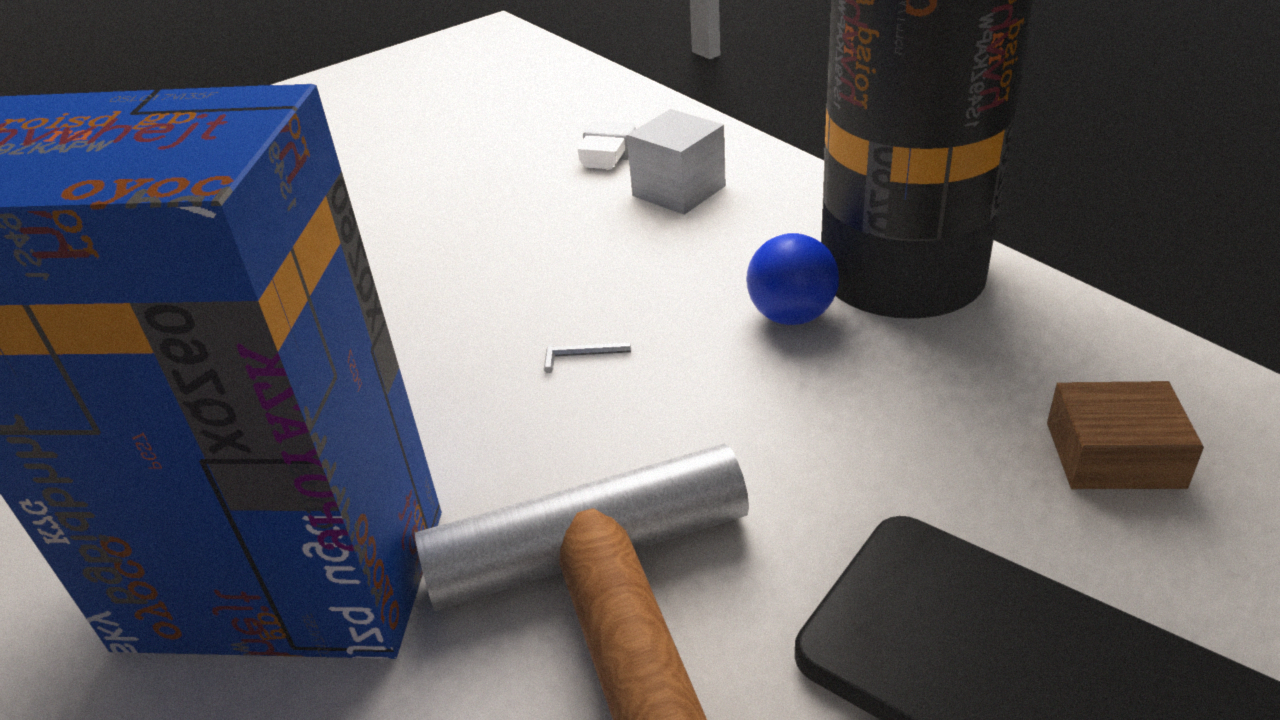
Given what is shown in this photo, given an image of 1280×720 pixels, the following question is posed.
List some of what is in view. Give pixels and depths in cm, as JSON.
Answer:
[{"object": "box", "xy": [203, 376], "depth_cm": 24.7}, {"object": "ball", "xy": [792, 278], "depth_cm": 41.3}]

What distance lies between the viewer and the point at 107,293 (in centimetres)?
23.3

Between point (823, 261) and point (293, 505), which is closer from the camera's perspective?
point (293, 505)

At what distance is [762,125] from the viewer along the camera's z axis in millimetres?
2055

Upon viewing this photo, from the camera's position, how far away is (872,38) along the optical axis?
1.215ft

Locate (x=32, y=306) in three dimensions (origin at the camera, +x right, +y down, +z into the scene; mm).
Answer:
(-145, -13, 237)

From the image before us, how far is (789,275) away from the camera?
0.414 m

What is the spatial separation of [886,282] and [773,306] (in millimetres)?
52

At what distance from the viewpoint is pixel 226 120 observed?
24.8 cm

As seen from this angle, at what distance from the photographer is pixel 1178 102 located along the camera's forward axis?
78.56 inches

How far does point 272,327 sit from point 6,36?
3.268 m

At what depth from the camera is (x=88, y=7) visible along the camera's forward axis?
118.37 inches

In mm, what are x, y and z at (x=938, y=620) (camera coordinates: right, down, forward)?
(92, 80, 306)

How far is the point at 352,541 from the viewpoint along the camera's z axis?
0.932 feet

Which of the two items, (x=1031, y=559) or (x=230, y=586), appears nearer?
(x=230, y=586)

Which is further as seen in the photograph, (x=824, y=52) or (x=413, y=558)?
(x=824, y=52)

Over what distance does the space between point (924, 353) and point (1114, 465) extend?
95 mm

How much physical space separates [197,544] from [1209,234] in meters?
1.725
